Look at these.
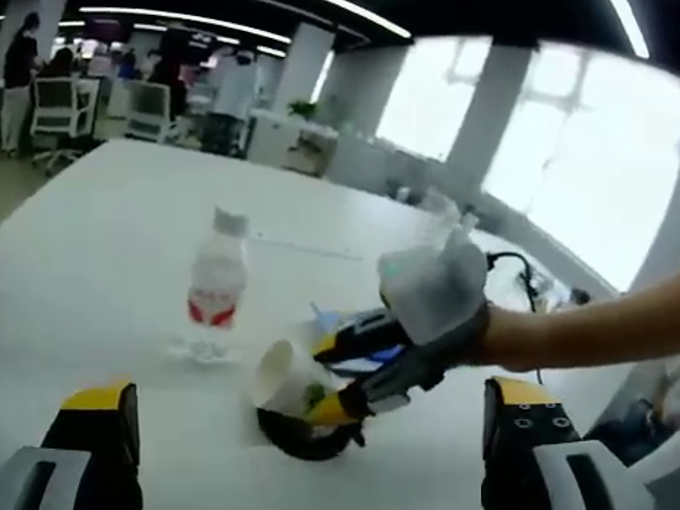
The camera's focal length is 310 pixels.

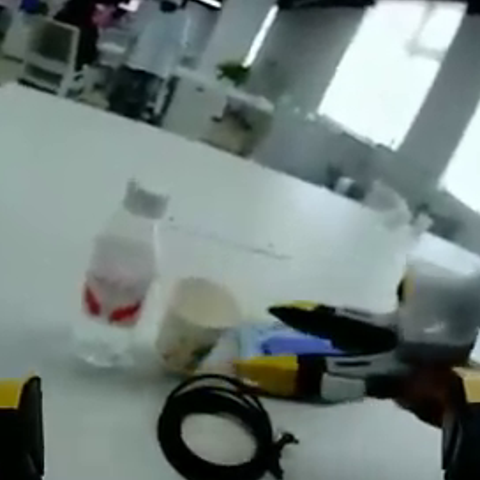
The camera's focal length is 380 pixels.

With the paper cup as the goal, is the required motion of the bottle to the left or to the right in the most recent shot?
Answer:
right
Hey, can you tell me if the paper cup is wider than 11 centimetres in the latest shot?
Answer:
no
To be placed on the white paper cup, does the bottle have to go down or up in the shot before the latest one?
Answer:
down
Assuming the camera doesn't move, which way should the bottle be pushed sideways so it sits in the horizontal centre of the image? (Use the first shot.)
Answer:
right
